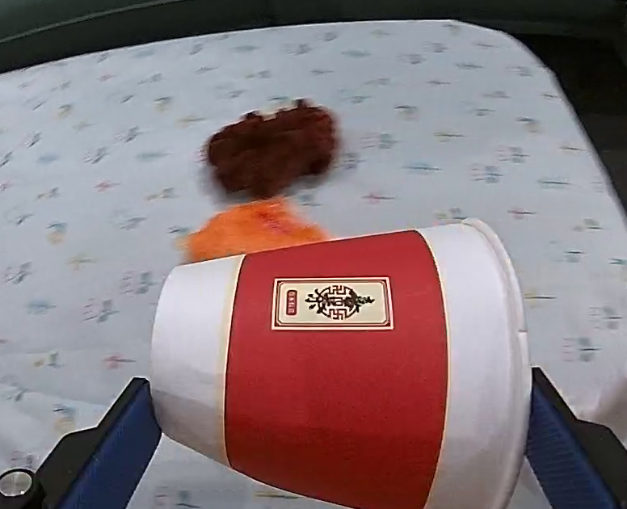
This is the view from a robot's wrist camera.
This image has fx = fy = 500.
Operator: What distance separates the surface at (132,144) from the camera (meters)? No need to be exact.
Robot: 0.36 m
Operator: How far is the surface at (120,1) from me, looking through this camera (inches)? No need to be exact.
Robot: 28 in
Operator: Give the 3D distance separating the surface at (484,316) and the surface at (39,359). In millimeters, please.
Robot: 272 mm
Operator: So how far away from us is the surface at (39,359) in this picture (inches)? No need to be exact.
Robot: 11 in
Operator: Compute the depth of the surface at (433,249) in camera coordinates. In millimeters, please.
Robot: 120 mm
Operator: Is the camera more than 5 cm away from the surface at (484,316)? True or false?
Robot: true
